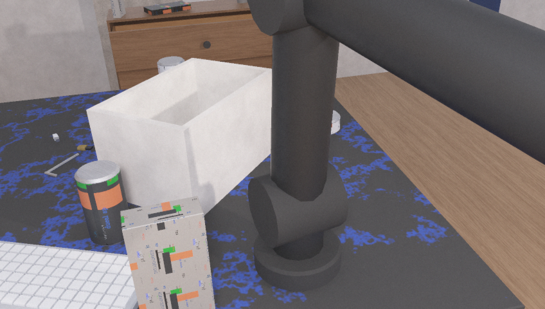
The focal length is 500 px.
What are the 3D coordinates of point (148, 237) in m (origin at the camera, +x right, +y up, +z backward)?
(-0.132, -0.089, -0.533)

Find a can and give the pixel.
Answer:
(102, 201)

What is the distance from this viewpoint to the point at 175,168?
79.0cm

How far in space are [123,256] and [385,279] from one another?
1.250 ft

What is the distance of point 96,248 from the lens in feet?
2.55

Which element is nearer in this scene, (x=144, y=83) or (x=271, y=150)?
(x=271, y=150)

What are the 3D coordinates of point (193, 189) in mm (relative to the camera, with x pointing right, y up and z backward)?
(-127, -56, -798)

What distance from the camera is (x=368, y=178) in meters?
0.93

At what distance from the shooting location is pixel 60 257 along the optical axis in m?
0.73

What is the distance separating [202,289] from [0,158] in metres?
0.69

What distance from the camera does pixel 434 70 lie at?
35.2 cm

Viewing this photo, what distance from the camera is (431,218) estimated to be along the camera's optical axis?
815 millimetres

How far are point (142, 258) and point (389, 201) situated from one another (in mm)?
470

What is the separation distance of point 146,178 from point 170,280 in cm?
30.1

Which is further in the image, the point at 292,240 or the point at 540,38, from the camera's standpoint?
the point at 292,240

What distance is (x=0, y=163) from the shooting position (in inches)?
40.69

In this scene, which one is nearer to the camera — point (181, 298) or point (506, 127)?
point (506, 127)

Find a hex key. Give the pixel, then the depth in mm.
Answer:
[59,165], 1008 mm

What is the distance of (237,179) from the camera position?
3.033 ft
